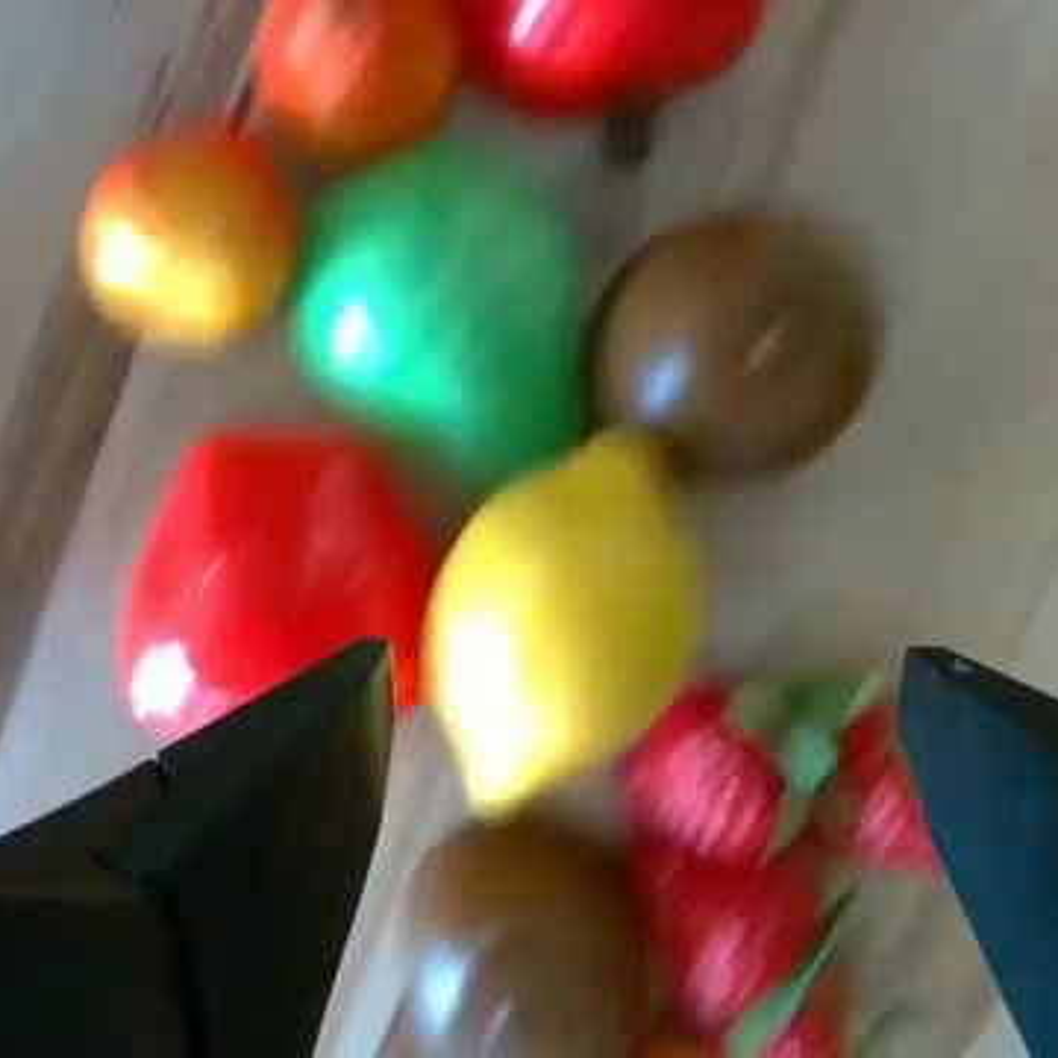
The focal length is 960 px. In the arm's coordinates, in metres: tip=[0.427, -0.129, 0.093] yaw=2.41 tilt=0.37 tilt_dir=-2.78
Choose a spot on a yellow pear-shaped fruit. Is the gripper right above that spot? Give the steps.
Yellow pear-shaped fruit: at (571, 589)
Where the gripper would land: (585, 655)
Error right in the image ≈ -0.002 m
Error up in the image ≈ 0.010 m
Image right, in the arm's axes = (cos(yaw), sin(yaw)) = (cos(2.41), sin(2.41)) = (-0.744, 0.668)
Image up, in the arm's axes = (-sin(yaw), cos(yaw)) = (-0.668, -0.744)
Move = error right · image right + error up · image up = -0.002 · (-0.744, 0.668) + 0.010 · (-0.668, -0.744) = (-0.005, -0.009) m
New position = tip + move = (0.427, -0.129) + (-0.005, -0.009) = (0.422, -0.138) m
Distance to move = √((-0.005)² + (-0.009)²) = 0.010 m
Lined up (within 0.02 m)? 0.010 < 0.02, so yes
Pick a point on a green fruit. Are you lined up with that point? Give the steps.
Green fruit: at (442, 268)
Where the gripper would land: (585, 655)
Error right in the image ≈ -0.021 m
Error up in the image ≈ 0.061 m
Image right, in the arm's axes = (cos(yaw), sin(yaw)) = (cos(2.41), sin(2.41)) = (-0.744, 0.668)
Image up, in the arm's axes = (-sin(yaw), cos(yaw)) = (-0.668, -0.744)
Move = error right · image right + error up · image up = -0.021 · (-0.744, 0.668) + 0.061 · (-0.668, -0.744) = (-0.025, -0.059) m
New position = tip + move = (0.427, -0.129) + (-0.025, -0.059) = (0.402, -0.188) m
Distance to move = √((-0.025)² + (-0.059)²) = 0.064 m
Lined up (within 0.02 m)? 0.064 ≥ 0.02, so no
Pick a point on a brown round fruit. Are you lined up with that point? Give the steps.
Brown round fruit: at (736, 324)
Where the gripper would land: (585, 655)
Error right in the image ≈ 0.025 m
Error up in the image ≈ 0.052 m
Image right, in the arm's axes = (cos(yaw), sin(yaw)) = (cos(2.41), sin(2.41)) = (-0.744, 0.668)
Image up, in the arm's axes = (-sin(yaw), cos(yaw)) = (-0.668, -0.744)
Move = error right · image right + error up · image up = 0.025 · (-0.744, 0.668) + 0.052 · (-0.668, -0.744) = (-0.053, -0.022) m
New position = tip + move = (0.427, -0.129) + (-0.053, -0.022) = (0.374, -0.151) m
Distance to move = √((-0.053)² + (-0.022)²) = 0.057 m
Lined up (within 0.02 m)? 0.057 ≥ 0.02, so no
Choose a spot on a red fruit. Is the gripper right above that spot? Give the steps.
Red fruit: at (577, 57)
Where the gripper would land: (585, 655)
Error right in the image ≈ 0.000 m
Error up in the image ≈ 0.094 m
Image right, in the arm's axes = (cos(yaw), sin(yaw)) = (cos(2.41), sin(2.41)) = (-0.744, 0.668)
Image up, in the arm's axes = (-sin(yaw), cos(yaw)) = (-0.668, -0.744)
Move = error right · image right + error up · image up = 0.000 · (-0.744, 0.668) + 0.094 · (-0.668, -0.744) = (-0.063, -0.070) m
New position = tip + move = (0.427, -0.129) + (-0.063, -0.070) = (0.364, -0.199) m
Distance to move = √((-0.063)² + (-0.070)²) = 0.094 m
Lined up (within 0.02 m)? 0.094 ≥ 0.02, so no
